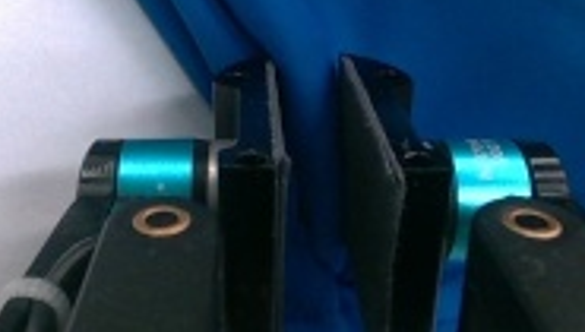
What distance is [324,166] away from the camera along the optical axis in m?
0.120

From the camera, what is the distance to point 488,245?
74mm

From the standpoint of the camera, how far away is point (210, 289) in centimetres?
6.4

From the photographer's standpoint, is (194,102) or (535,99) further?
(535,99)

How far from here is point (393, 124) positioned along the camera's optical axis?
93mm

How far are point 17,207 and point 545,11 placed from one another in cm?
14.3

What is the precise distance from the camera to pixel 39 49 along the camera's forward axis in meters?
0.105

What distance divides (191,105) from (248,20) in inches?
0.96

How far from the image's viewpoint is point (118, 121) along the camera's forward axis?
106mm

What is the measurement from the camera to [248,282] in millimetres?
87

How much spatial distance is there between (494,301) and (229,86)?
0.047 meters

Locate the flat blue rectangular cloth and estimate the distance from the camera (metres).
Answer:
[526,1], 0.178 metres

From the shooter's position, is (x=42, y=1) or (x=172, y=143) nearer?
(x=172, y=143)

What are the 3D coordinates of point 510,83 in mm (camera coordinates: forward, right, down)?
(172, 53, -21)

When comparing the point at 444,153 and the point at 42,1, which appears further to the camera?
the point at 42,1

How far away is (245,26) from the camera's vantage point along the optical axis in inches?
4.58

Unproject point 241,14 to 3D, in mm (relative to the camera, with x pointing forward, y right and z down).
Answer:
(115, -9, -26)
